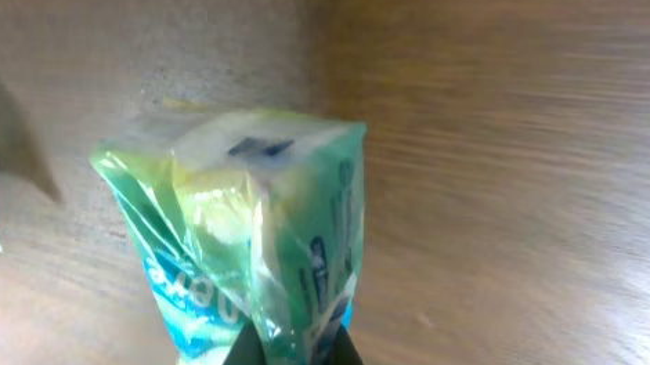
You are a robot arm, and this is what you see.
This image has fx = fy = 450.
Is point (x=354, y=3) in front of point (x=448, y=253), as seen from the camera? yes
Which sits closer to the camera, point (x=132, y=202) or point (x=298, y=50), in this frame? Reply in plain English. Point (x=132, y=202), by the look of it.
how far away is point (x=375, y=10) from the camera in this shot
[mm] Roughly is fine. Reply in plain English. Depth: 96 mm.
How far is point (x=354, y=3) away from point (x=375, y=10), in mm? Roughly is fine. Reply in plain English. Estimated: 5 mm.
